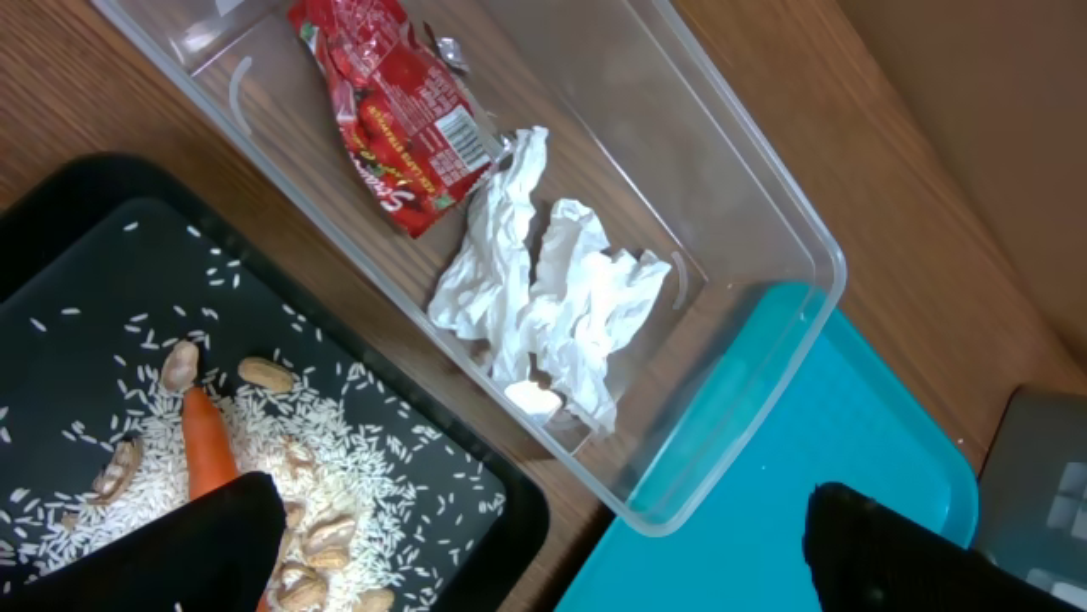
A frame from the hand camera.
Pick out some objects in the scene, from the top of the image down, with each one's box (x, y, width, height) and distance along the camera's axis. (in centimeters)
1. clear plastic container: [95, 0, 751, 536], 31.9 cm
2. red snack wrapper: [289, 0, 204, 238], 28.1 cm
3. crumpled white tissue: [428, 128, 121, 260], 29.7 cm
4. black tray: [0, 155, 549, 455], 24.9 cm
5. crumpled white tissue: [520, 199, 151, 233], 32.1 cm
6. blue tray: [559, 286, 419, 326], 42.7 cm
7. orange carrot: [182, 386, 56, 114], 24.4 cm

